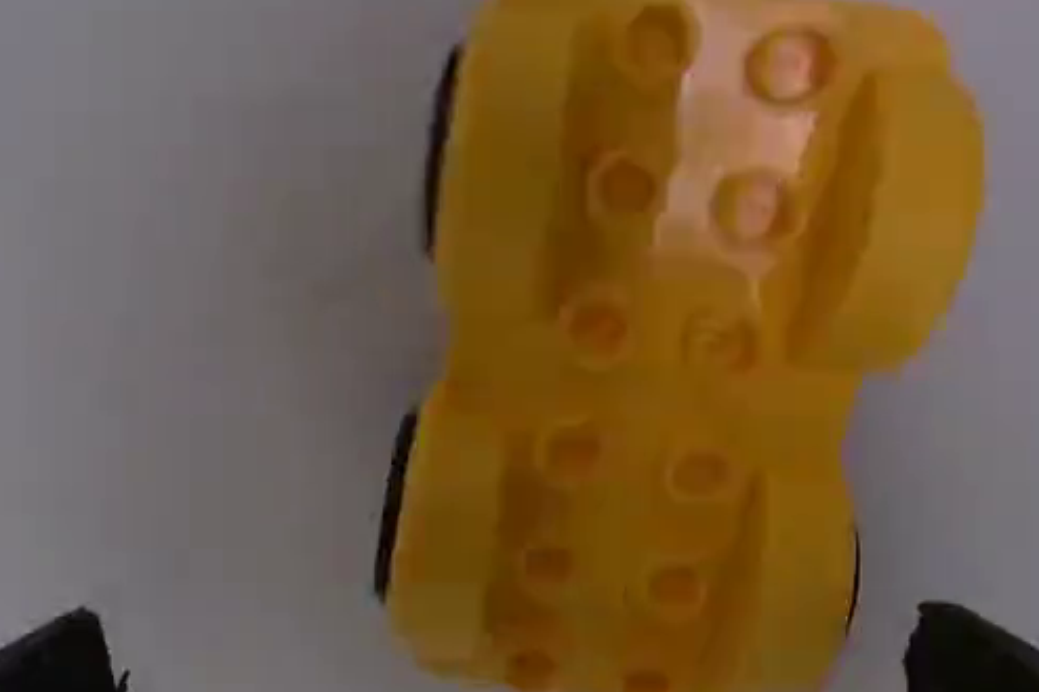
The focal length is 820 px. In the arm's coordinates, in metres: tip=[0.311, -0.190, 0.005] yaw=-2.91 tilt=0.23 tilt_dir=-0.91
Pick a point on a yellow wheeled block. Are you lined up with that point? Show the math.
Yellow wheeled block: pixel (705, 190)
Where the gripper would land: (520, 614)
Error right in the picture ≈ 0.021 m
Error up in the picture ≈ 0.053 m
Picture right, in the arm's axes = (cos(yaw), sin(yaw)) = (cos(-2.91), sin(-2.91)) = (-0.973, -0.230)
Picture up, in the arm's axes = (-sin(yaw), cos(yaw)) = (0.230, -0.973)
Move = error right × picture right + error up × picture up = 0.021 × (-0.973, -0.230) + 0.053 × (0.230, -0.973) = (-0.008, -0.056) m
Target = tip + move = (0.311, -0.190) + (-0.008, -0.056) = (0.303, -0.246) m
Length of the move = √((-0.008)² + (-0.056)²) = 0.057 m
Lined up (within 0.02 m)? 0.057 ≥ 0.02, so no
